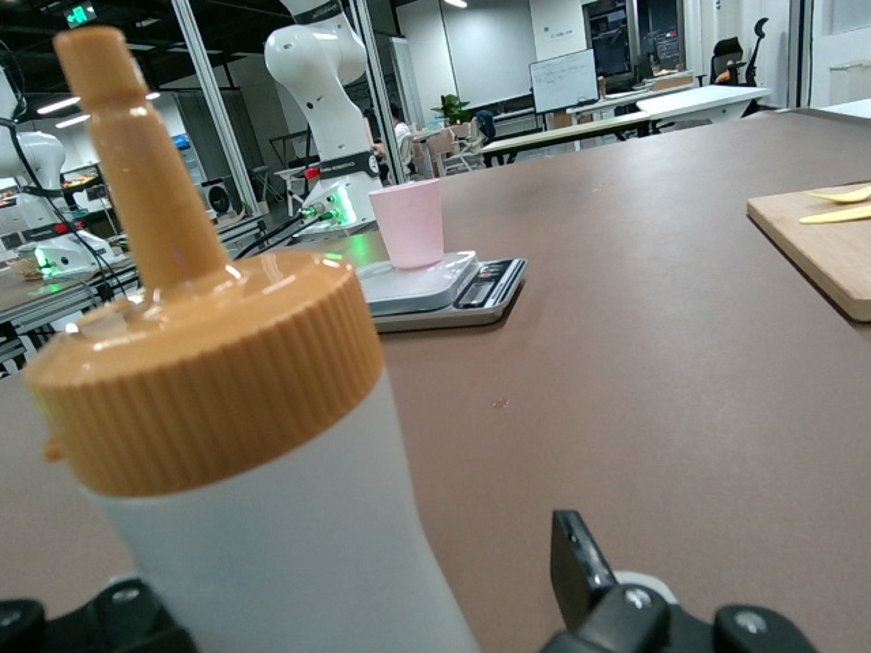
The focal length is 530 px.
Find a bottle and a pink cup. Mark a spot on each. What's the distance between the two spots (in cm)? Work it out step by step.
Bottle: pixel (215, 404), depth ≈ 6.5 cm
Pink cup: pixel (410, 207), depth ≈ 53.5 cm
Offset in the image plane ≈ 13.3 cm
Depth offset = 53.5 - 6.5 = 47.0 cm
Straight-line distance = sqrt(offset in the image plane^2 + depth offset^2) = sqrt(13.3^2 + 47.0^2) = 48.8 cm
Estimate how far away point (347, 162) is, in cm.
111.3
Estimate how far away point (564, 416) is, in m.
0.317
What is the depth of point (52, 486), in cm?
37.4
